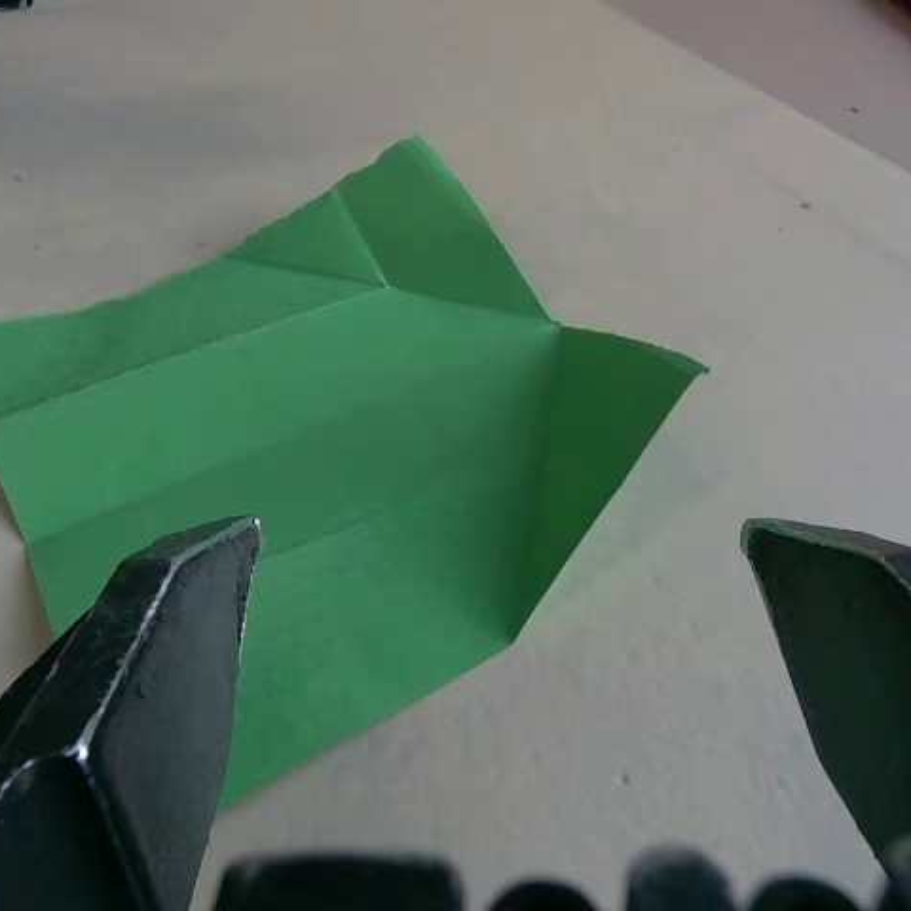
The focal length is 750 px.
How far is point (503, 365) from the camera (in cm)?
18.8
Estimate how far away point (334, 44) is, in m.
0.27
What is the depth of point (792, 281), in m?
0.20
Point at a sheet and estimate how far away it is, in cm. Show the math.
Position in the image: (308, 477)
Edge pixels: (40, 590), (626, 339)
Apparent span = sqrt((626 - 40)^2 + (590 - 339)^2) = 637 px
Actual span ≈ 14.3 cm
Distance from the camera = focal length * actual span / apparent span = 750 * 14.3 / 637 = 16.8 cm
